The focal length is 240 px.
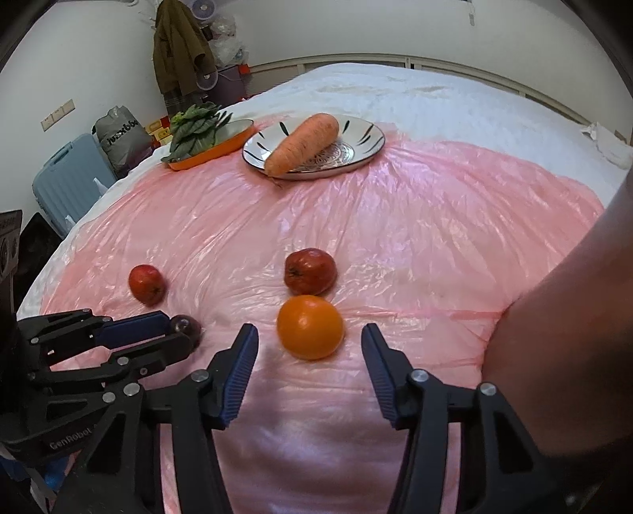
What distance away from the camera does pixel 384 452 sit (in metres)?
0.091

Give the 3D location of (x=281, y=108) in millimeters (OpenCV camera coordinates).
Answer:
(-57, -317, 416)

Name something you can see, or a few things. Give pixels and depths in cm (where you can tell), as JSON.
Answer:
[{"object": "smooth round orange", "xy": [309, 326], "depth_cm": 12.3}, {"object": "light blue hard-shell suitcase", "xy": [67, 182]}, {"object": "stand", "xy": [178, 48]}]

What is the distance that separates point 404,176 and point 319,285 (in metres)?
0.152

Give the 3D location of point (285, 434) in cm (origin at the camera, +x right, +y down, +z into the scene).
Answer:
(-1.2, 8.8, 10.4)

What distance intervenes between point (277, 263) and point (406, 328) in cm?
10.0

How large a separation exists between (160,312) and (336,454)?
0.463 feet

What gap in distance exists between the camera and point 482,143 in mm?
259

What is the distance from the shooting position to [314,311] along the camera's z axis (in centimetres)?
12.6

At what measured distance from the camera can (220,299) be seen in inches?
6.49

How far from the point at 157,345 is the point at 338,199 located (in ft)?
0.600

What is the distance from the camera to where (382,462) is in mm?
88

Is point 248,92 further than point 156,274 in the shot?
Yes

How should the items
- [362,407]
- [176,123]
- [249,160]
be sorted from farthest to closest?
[176,123]
[249,160]
[362,407]

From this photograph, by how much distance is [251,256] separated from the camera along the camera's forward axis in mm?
186

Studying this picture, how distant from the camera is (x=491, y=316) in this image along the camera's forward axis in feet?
0.428

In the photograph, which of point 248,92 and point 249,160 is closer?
point 249,160

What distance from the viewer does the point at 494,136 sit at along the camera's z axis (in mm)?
278
